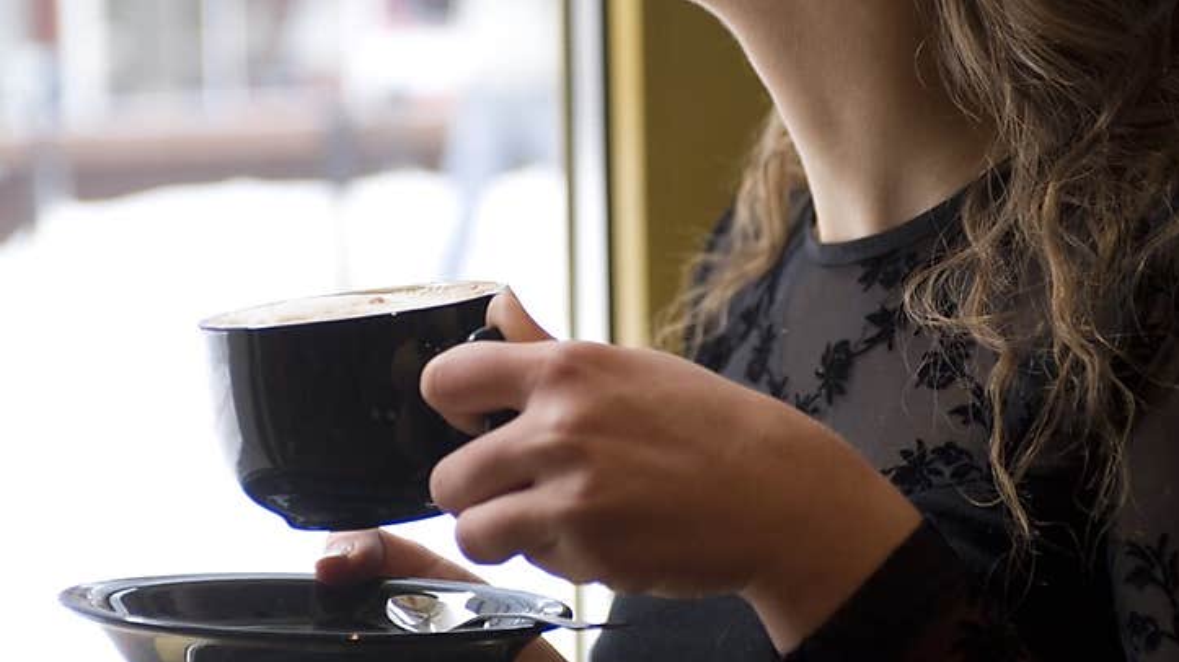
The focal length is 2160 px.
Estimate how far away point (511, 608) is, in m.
0.91
